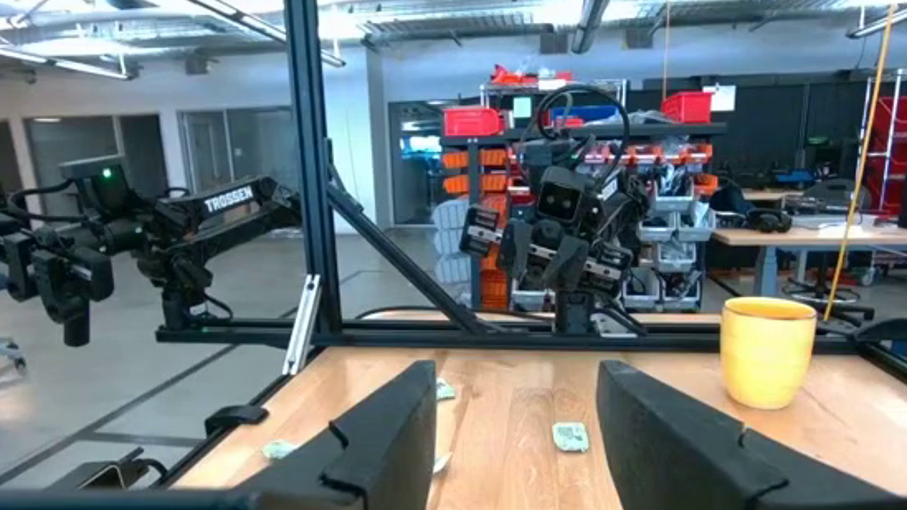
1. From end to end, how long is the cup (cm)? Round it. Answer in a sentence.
The actual length of the cup is close to 12cm.
